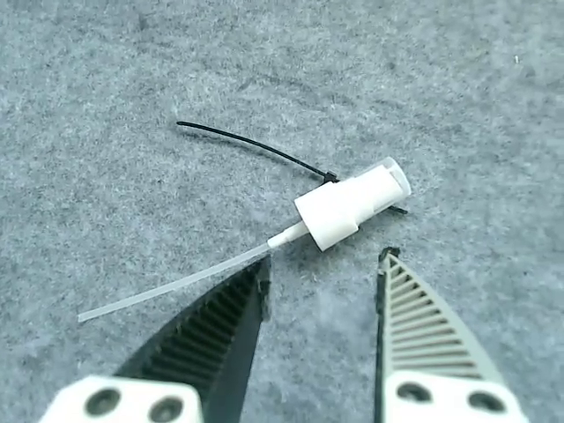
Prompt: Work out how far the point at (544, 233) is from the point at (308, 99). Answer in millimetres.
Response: 109 mm.

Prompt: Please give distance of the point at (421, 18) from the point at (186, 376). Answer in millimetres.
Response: 175 mm.

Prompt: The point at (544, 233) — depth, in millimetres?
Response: 151 mm.

